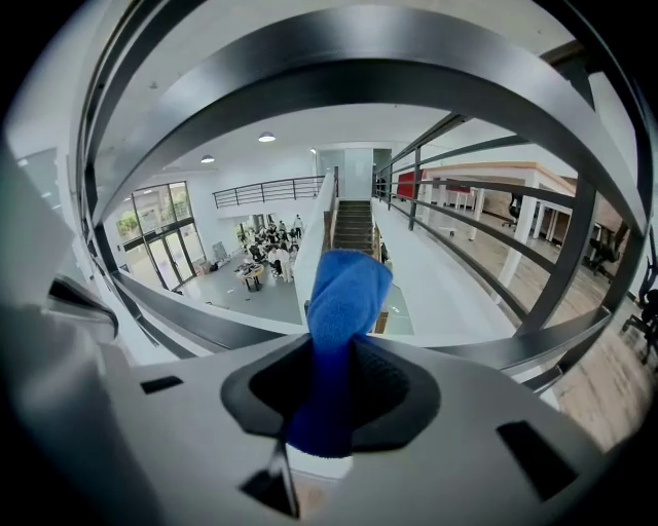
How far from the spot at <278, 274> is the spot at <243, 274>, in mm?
1472

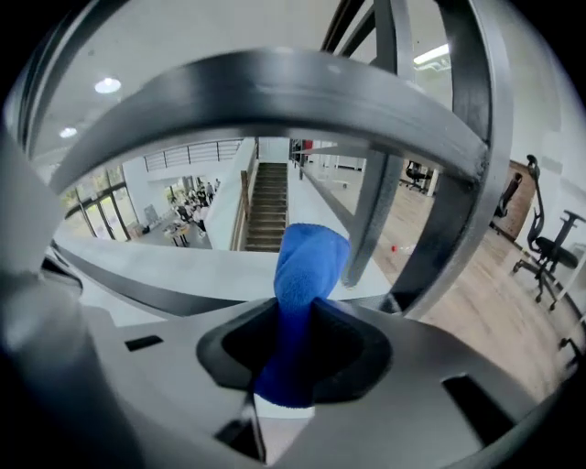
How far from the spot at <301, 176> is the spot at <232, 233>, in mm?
2404

